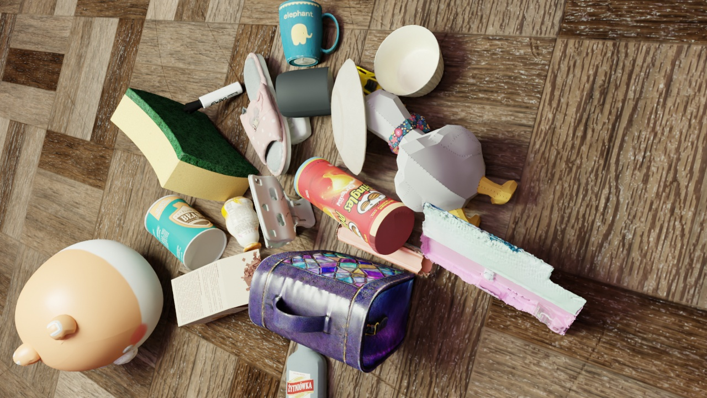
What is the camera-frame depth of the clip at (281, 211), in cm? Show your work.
Edge pixels: (256, 175), (277, 248)
Real size parallel to the image plane ≈ 13.4 cm
Size in pixels = √((277 − 256)² + (248 − 175)²) = 76 px
Focal length ≈ 510 px
Depth = focal length × real size / size in pixels = 510 × 13.4 / 76 = 89.9 cm
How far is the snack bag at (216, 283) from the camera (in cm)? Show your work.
Edge pixels: (172, 290), (261, 259)
Real size parallel to the image plane ≈ 18.5 cm
Size in pixels = √((261 − 172)² + (290 − 259)²) = 94 px
Depth = focal length × real size / size in pixels = 510 × 18.5 / 94 = 100.4 cm
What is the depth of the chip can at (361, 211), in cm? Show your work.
Edge pixels: (302, 163), (407, 240)
Real size parallel to the image plane ≈ 21.4 cm
Size in pixels = √((407 − 302)² + (240 − 163)²) = 130 px
Depth = focal length × real size / size in pixels = 510 × 21.4 / 130 = 84.0 cm
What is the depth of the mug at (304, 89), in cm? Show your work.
Edge pixels: (275, 89), (332, 89)
Real size parallel to the image plane ≈ 10.5 cm
Size in pixels = 332 − 275 = 57 px
Depth = focal length × real size / size in pixels = 510 × 10.5 / 57 = 93.9 cm
